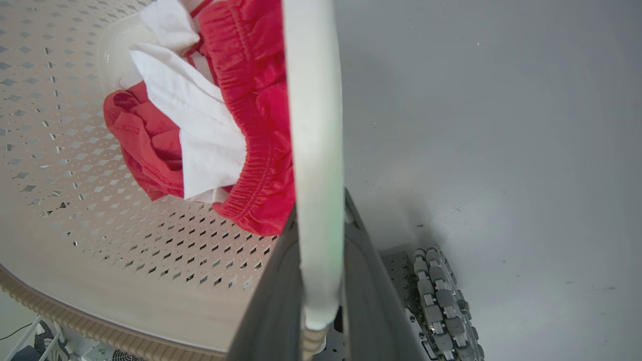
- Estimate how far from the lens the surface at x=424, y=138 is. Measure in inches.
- 11.1 in.
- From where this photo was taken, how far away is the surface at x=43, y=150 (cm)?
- About 21.6 cm.
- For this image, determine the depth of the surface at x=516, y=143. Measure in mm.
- Looks like 262 mm.
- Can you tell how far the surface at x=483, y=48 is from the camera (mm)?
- Roughly 248 mm from the viewpoint.
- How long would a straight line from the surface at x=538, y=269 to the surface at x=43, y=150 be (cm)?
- Somewhere around 56.3 cm.
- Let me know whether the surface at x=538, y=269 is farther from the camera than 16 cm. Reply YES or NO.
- YES
